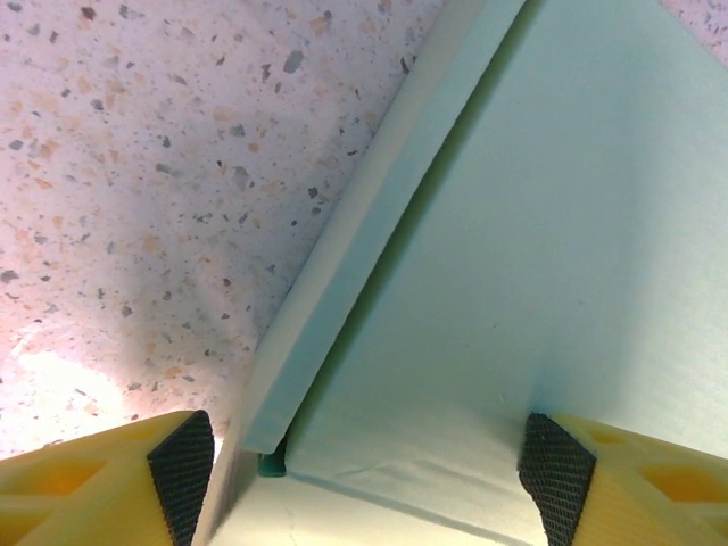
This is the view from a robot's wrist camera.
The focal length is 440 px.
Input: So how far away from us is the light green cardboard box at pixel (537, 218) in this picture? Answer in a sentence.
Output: The distance from the camera to the light green cardboard box at pixel (537, 218) is 8.6cm.
